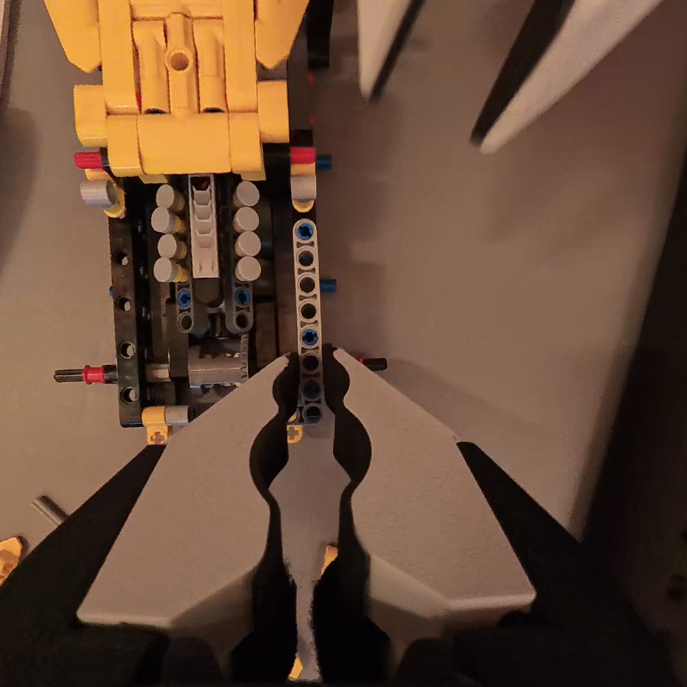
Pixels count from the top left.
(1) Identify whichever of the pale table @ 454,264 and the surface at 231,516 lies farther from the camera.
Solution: the pale table @ 454,264
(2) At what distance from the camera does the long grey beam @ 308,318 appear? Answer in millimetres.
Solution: 149 mm
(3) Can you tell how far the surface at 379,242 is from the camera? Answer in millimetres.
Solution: 198 mm
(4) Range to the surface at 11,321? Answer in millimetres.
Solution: 182 mm
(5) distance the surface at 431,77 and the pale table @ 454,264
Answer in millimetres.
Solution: 76 mm
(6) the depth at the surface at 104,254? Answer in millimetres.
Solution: 188 mm
